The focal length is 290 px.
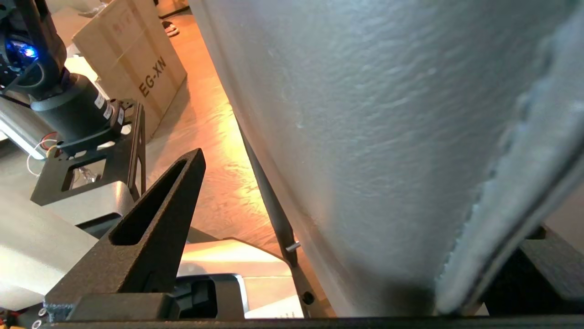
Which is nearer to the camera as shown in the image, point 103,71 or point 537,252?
point 537,252

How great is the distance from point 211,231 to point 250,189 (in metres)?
0.18

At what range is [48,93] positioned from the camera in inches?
15.38

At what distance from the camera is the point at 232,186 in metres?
1.02

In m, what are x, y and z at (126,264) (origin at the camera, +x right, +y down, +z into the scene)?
(-0.040, 0.024, 0.070)

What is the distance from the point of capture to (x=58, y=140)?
456mm

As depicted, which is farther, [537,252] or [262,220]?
[262,220]

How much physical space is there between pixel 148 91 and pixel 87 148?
3.025 ft

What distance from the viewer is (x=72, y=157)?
454mm

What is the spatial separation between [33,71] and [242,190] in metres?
0.69

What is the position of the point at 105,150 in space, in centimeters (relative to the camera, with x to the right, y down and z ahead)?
(-29.2, -2.4, 45.2)

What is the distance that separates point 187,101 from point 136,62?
294 millimetres

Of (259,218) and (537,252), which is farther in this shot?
(259,218)

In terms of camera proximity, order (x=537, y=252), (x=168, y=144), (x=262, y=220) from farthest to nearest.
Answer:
(x=168, y=144) > (x=262, y=220) > (x=537, y=252)

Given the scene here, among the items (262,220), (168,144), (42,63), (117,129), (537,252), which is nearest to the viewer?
(537,252)

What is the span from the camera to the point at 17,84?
354mm

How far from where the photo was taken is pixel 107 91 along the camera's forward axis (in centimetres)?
103.0

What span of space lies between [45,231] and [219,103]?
1.18 metres

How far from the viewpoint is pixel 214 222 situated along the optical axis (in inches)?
37.04

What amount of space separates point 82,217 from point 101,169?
0.309 ft

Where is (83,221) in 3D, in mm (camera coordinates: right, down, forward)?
(-256, 67, 355)

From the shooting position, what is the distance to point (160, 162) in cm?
119.7

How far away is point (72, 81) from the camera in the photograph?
41.7 cm
